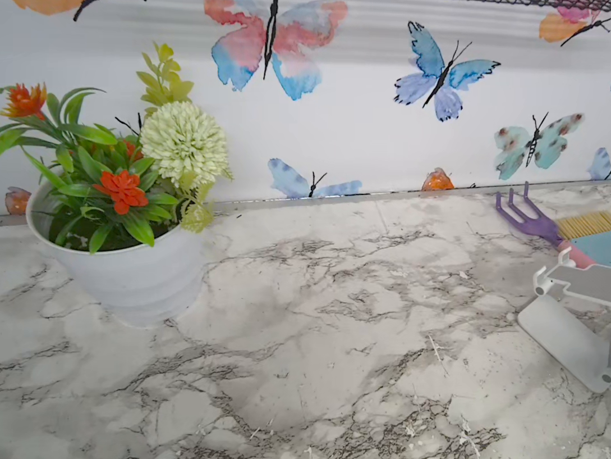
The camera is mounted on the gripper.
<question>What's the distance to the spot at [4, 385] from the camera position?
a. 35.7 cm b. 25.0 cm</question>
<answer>a</answer>
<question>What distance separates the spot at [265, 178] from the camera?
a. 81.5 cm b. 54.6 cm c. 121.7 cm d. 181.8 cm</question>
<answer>b</answer>
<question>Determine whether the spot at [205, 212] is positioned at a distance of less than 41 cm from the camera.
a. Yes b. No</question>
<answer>a</answer>
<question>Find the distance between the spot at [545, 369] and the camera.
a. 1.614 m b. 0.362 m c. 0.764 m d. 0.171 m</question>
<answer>b</answer>
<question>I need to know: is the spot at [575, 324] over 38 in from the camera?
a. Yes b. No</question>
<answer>b</answer>
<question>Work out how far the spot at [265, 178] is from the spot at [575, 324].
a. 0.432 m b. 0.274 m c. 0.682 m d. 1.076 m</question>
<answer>a</answer>
